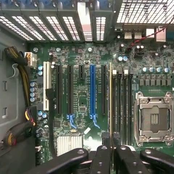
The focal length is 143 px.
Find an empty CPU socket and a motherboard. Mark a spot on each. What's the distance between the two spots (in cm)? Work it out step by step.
Empty CPU socket: at (154, 117), depth ~ 26.7 cm
Motherboard: at (82, 101), depth ~ 26.5 cm
Difference in the image plane ~ 13.8 cm
Depth difference = 26.7 - 26.5 = 0.2 cm
Distance = sqrt(difference in the image plane**2 + depth difference**2) = sqrt(13.8**2 + 0.2**2) = 13.8 cm
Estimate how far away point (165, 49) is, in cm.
27.1
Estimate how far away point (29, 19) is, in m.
0.174
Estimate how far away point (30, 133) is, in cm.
23.8
